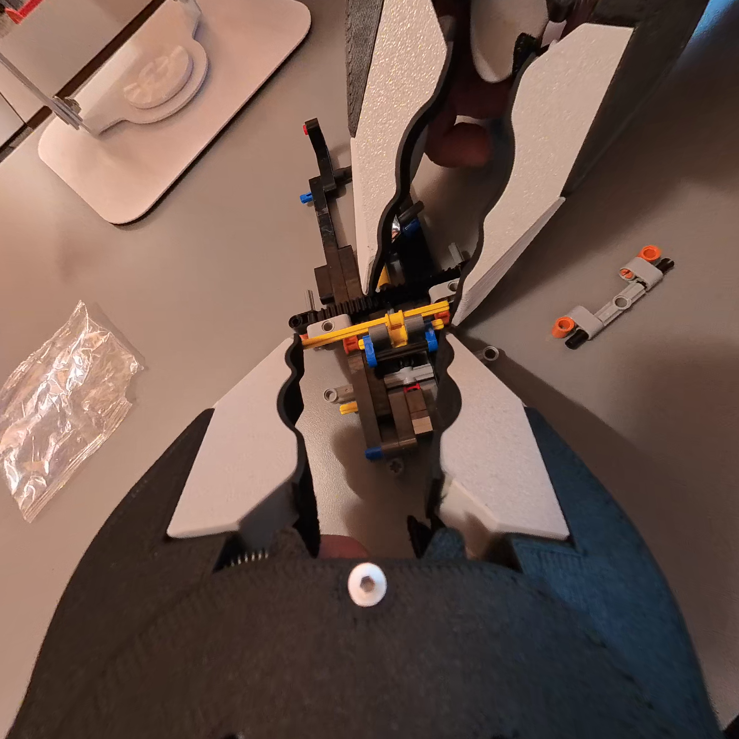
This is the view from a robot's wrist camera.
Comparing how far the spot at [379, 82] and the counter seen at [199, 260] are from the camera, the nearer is the spot at [379, 82].
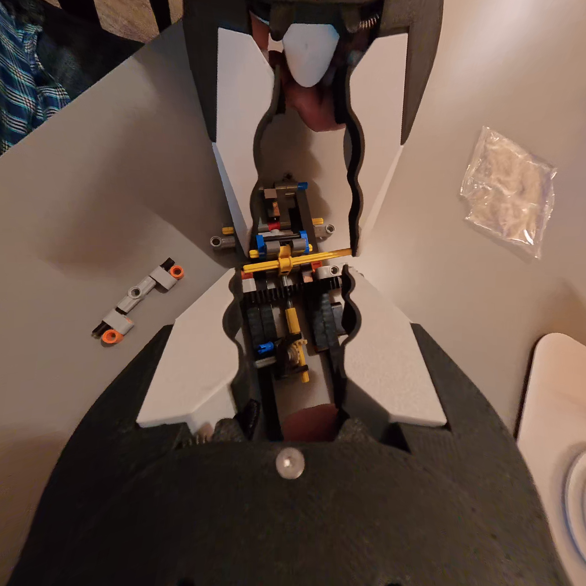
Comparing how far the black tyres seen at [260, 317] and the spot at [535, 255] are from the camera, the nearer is the black tyres seen at [260, 317].
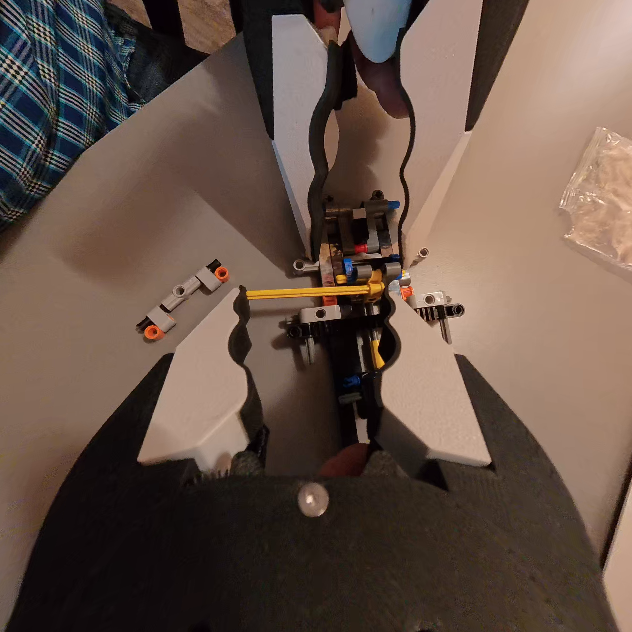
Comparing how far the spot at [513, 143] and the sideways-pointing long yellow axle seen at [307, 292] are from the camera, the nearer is the sideways-pointing long yellow axle seen at [307, 292].
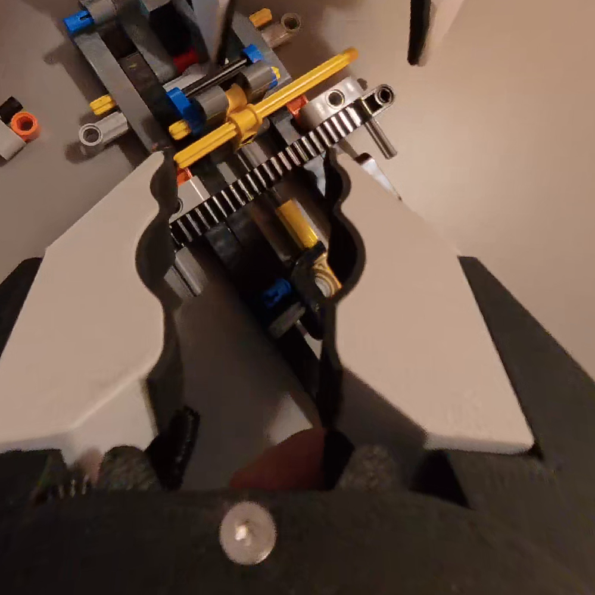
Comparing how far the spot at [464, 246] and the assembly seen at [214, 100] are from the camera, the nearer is the assembly seen at [214, 100].
